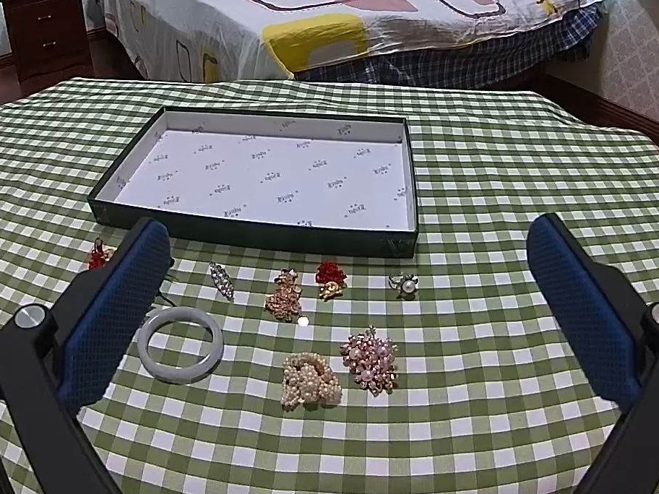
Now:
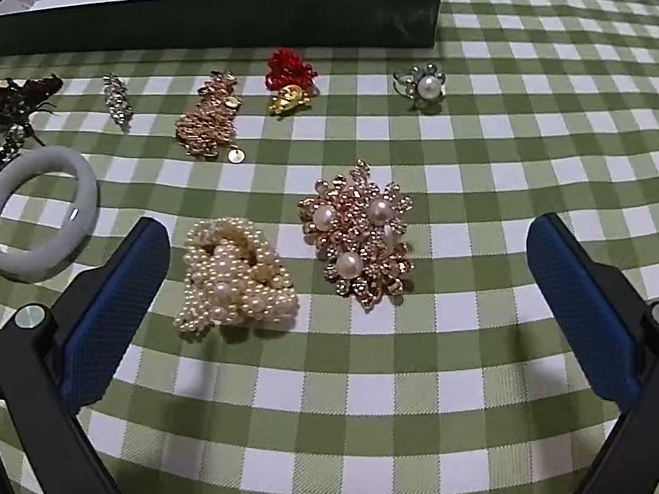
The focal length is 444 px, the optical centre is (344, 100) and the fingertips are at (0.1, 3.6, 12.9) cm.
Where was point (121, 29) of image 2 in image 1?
[213, 231]
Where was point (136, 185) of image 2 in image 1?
[245, 333]
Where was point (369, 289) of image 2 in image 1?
[376, 386]
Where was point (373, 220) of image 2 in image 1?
[378, 355]
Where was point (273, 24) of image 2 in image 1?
[316, 241]
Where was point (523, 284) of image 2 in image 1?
[453, 385]
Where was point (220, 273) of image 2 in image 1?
[305, 378]
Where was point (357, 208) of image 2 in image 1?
[371, 349]
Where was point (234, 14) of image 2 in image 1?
[290, 234]
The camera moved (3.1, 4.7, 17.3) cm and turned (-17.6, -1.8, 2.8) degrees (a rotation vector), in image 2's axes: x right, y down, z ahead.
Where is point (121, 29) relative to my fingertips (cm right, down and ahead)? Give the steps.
Match in image 1: (213, 231)
Lens distortion: too large to triangulate
Estimated depth ≈ 24.1 cm
Right of the camera ≈ -13.4 cm
Down from the camera ≈ -4.3 cm
From the fingertips = (right, down, depth) − fingertips = (-13.4, -4.3, 24.1) − (0.1, 3.6, 12.9) = (-13.5, -7.9, 11.2) cm
Between the fingers? no
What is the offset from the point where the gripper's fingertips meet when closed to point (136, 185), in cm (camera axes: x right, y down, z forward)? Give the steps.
Match in image 1: (245, 333)
Lens distortion: large, but it has little effect on this depth
With the camera's turn undone = (245, 333) rotated by (17.6, 1.8, -2.8) degrees = (276, 182)
Disparity in x = 276 − 136 = 140 px
Pixels from centre = 276 − 344 = -68 px
Depth = (focal length × move right − pixels from centre × move ahead) ÷ disparity = (444 × 3.1 − (-68) × 17.3) ÷ 140 = (1376.4 − (-1176.4)) ÷ 140 = 2552.8 ÷ 140 = 18.2 cm
Right of the camera ≈ -9.3 cm
Down from the camera ≈ 3.8 cm
From the fingertips = (right, down, depth) − fingertips = (-9.3, 3.8, 18.2) − (0.1, 3.6, 12.9) = (-9.4, 0.2, 5.3) cm
Between the fingers? no
